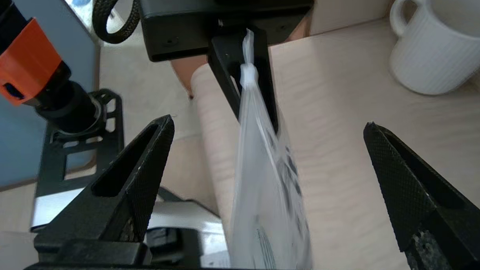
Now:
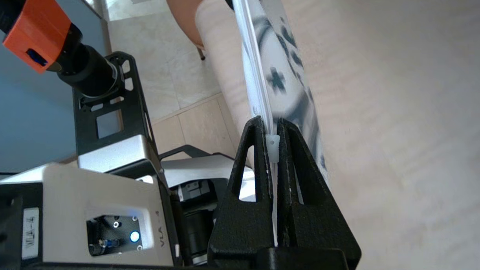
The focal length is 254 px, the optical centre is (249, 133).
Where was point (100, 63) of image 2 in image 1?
[84, 101]
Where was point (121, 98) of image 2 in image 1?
[99, 139]
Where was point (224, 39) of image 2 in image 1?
[217, 108]
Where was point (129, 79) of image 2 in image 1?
[112, 119]
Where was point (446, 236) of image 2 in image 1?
out of view
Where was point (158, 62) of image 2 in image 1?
[145, 94]
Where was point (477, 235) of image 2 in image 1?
out of view
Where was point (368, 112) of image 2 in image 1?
[352, 212]
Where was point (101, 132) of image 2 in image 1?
[69, 171]
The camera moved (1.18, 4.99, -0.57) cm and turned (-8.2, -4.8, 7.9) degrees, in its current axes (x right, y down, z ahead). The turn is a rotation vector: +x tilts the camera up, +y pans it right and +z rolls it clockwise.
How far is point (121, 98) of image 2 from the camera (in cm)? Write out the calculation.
Match in image 1: (99, 139)
Lens distortion: small
Without the rotation = (99, 139) rotated by (8.2, 4.8, -7.9) degrees = (126, 121)
Disparity in y = 121 - 98 = 23 px
Pixels from centre = 121 - 133 = -12 px
Depth = (focal length * move down - pixels from centre * move ahead) / disparity = (254 * 4.99 - (-12) * (-0.57)) / 23 = (1267.46 - 6.84) / 23 = 1260.62 / 23 = 54.8 cm
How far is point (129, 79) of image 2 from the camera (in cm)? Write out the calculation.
Match in image 1: (112, 119)
Lens distortion: small
Without the rotation = (112, 119) rotated by (8.2, 4.8, -7.9) degrees = (134, 101)
Disparity in y = 101 - 79 = 22 px
Pixels from centre = 101 - 133 = -32 px
Depth = (focal length * move down - pixels from centre * move ahead) / disparity = (254 * 4.99 - (-32) * (-0.57)) / 22 = (1267.46 - 18.24) / 22 = 1249.22 / 22 = 56.8 cm
